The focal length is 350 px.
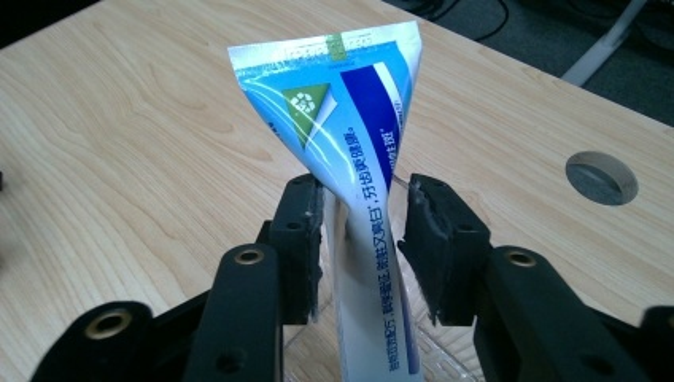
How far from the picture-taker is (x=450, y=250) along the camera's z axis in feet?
0.243

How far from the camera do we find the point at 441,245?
3.01 inches

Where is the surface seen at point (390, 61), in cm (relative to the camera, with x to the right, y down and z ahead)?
(1.3, -3.1, 8.2)

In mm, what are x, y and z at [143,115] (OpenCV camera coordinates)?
(-178, -70, 317)

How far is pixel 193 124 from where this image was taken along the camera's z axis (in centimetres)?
30.8

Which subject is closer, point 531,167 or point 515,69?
point 531,167

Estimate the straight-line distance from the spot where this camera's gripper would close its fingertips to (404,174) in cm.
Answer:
16.6

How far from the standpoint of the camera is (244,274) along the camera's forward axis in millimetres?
65

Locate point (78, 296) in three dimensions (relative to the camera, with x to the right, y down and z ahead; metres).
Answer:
(-0.173, 0.071, 0.231)

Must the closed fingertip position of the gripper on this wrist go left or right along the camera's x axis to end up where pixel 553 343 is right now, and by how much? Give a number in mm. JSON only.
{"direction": "right", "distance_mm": 23}

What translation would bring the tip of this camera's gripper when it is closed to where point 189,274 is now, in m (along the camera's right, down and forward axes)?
(-0.109, 0.051, 0.122)

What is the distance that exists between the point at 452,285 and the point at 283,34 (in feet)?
1.188

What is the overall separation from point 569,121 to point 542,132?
0.093 ft

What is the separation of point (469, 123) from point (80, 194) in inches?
12.79

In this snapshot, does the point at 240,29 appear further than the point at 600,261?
Yes

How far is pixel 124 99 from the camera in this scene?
33.0cm

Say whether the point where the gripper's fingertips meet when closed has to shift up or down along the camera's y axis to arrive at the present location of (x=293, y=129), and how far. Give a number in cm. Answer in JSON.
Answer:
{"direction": "up", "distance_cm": 2.0}

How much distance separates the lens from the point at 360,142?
77 mm

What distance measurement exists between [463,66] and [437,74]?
28 mm

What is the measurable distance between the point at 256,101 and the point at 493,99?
0.943ft

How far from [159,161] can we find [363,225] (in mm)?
262

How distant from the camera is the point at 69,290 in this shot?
0.233 m

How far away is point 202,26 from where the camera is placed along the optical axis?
0.388m

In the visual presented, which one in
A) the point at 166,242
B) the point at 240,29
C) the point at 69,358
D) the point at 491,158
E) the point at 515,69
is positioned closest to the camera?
the point at 69,358

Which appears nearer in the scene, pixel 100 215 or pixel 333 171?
pixel 333 171

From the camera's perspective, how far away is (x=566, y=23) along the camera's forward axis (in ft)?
4.511

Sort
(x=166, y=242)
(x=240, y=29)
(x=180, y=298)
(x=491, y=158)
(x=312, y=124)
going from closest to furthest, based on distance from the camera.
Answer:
(x=312, y=124) → (x=180, y=298) → (x=166, y=242) → (x=491, y=158) → (x=240, y=29)
